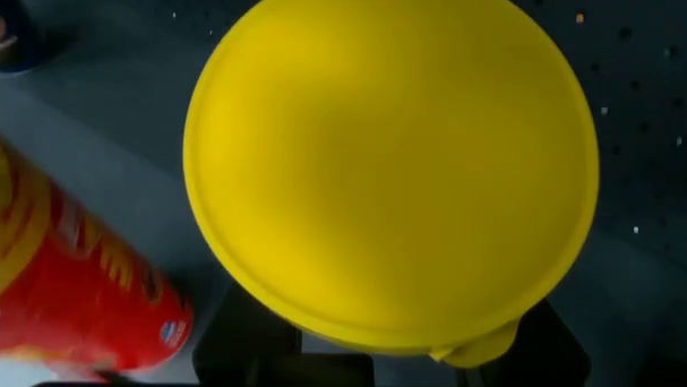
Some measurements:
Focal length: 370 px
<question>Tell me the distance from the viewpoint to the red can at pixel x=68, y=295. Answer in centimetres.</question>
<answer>13.5</answer>
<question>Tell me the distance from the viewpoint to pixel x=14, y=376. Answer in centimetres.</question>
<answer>25.0</answer>
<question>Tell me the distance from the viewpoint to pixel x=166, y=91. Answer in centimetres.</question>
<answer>36.7</answer>
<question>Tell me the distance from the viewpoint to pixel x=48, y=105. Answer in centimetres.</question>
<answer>34.7</answer>
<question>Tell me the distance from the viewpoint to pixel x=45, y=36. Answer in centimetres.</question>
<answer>39.0</answer>
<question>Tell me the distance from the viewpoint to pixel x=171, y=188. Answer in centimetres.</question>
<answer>31.3</answer>
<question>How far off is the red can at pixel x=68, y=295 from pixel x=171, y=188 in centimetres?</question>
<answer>18.8</answer>
